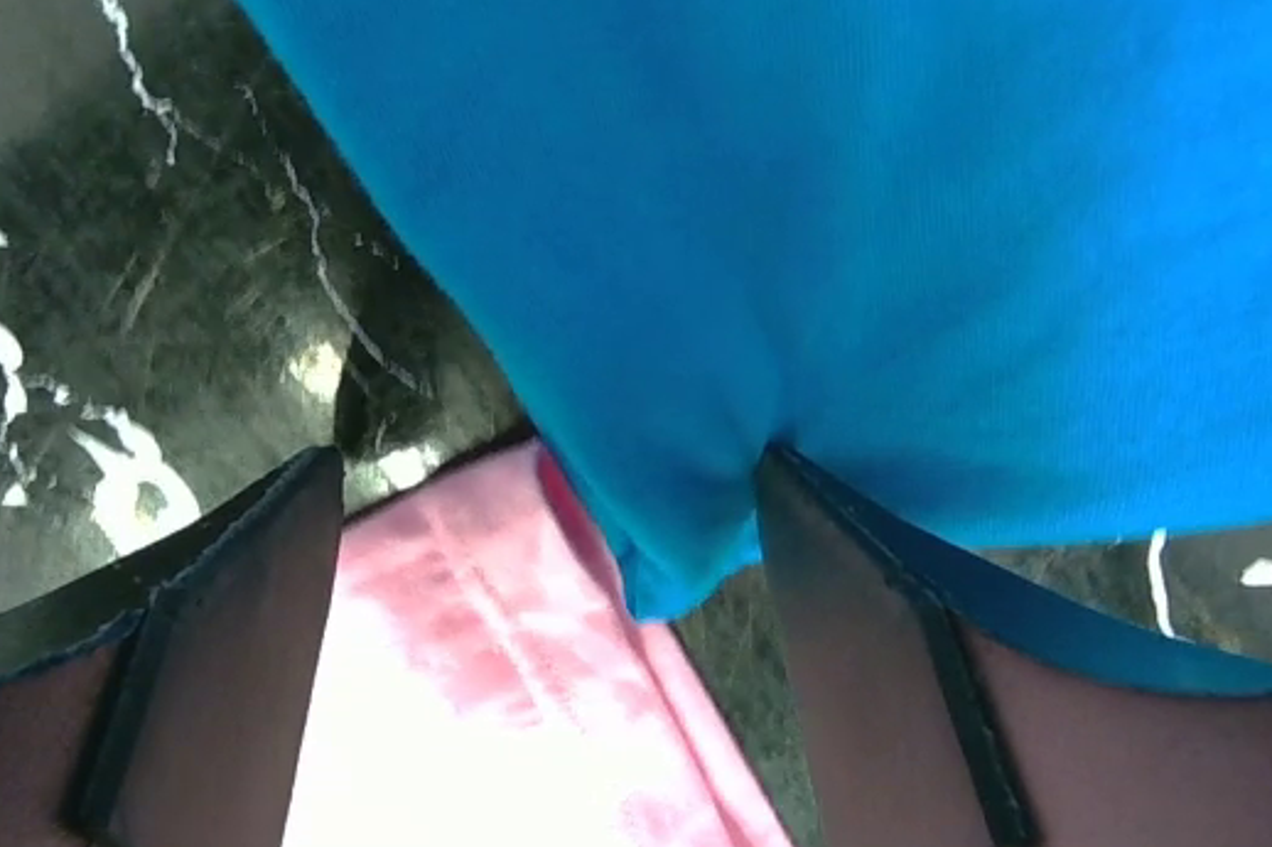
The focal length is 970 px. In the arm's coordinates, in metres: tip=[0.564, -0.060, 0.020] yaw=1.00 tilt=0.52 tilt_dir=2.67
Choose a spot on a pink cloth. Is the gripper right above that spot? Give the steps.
Pink cloth: pixel (524, 757)
Where the gripper would land: (547, 460)
Gap right in the picture ≈ -0.006 m
Gap up in the picture ≈ -0.062 m
Picture right, in the arm's axes = (cos(yaw), sin(yaw)) = (cos(1.00), sin(1.00)) = (0.540, 0.841)
Picture up, in the arm's axes = (-sin(yaw), cos(yaw)) = (-0.841, 0.540)
Move = gap right × picture right + gap up × picture up = -0.006 × (0.540, 0.841) + (-0.062) × (-0.841, 0.540) = (0.049, -0.039) m
Target = tip + move = (0.564, -0.060) + (0.049, -0.039) = (0.613, -0.099) m
Length of the move = √(0.049² + (-0.039)²) = 0.063 m
Lined up (within 0.02 m)? 0.063 ≥ 0.02, so no
